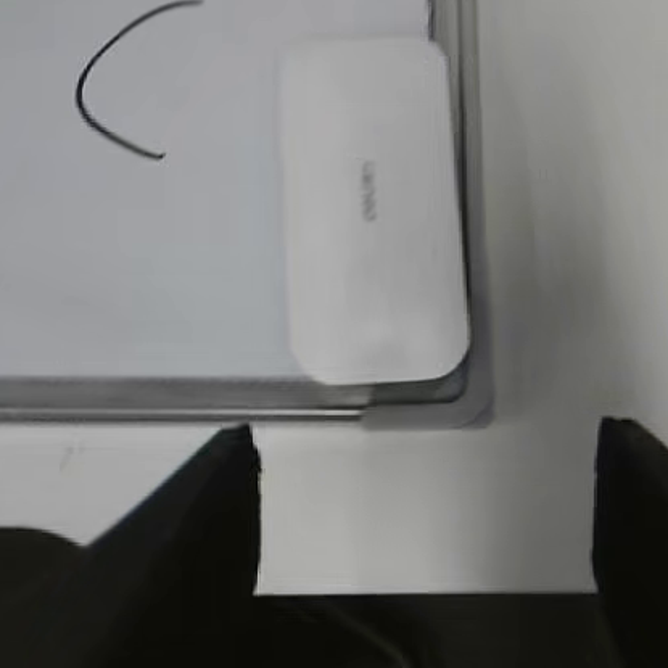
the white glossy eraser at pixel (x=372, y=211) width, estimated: 2.4 in
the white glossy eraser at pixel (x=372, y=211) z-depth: 11.0 in
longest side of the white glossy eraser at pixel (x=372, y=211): 5.1 in
